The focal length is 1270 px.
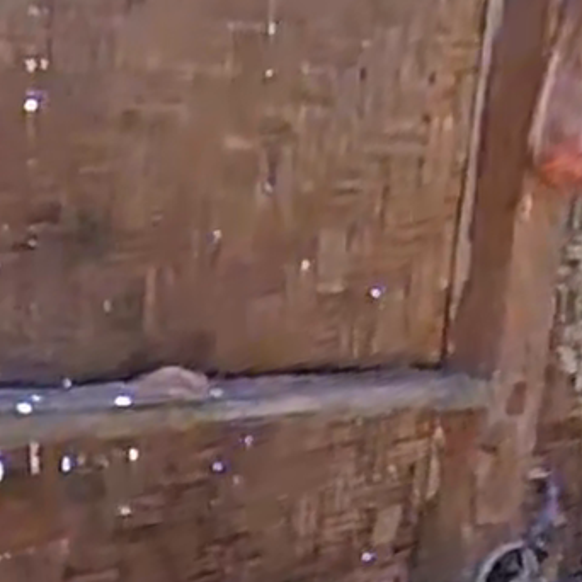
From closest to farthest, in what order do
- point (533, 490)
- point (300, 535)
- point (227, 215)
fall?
point (227, 215)
point (300, 535)
point (533, 490)

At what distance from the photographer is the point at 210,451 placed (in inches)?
48.39

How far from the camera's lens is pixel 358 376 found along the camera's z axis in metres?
1.350

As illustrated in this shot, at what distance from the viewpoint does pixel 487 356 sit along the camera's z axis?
53.17 inches

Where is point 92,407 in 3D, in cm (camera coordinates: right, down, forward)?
(-16.4, 9.6, 105.1)

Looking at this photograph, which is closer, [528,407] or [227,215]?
[227,215]

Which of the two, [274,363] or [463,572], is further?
[463,572]

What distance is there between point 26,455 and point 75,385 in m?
0.075

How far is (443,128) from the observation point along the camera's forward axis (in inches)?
52.66

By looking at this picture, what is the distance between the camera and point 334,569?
4.594ft

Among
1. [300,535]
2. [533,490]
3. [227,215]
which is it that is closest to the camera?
[227,215]

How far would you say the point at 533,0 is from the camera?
1306mm

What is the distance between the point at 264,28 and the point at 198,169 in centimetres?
14.4

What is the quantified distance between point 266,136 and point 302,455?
32.6 cm

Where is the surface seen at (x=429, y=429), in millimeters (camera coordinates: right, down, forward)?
(151, 151, 1381)

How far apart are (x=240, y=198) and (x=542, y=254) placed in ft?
1.045

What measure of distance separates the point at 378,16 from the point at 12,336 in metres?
0.467

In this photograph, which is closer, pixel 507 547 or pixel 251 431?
pixel 251 431

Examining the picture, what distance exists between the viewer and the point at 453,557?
1414 millimetres

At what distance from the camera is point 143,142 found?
115.1cm

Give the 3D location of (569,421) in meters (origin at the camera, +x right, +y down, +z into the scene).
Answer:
(0.346, 0.161, 1.570)

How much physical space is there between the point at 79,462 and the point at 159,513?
0.110 metres

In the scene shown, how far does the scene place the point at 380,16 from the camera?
49.36 inches
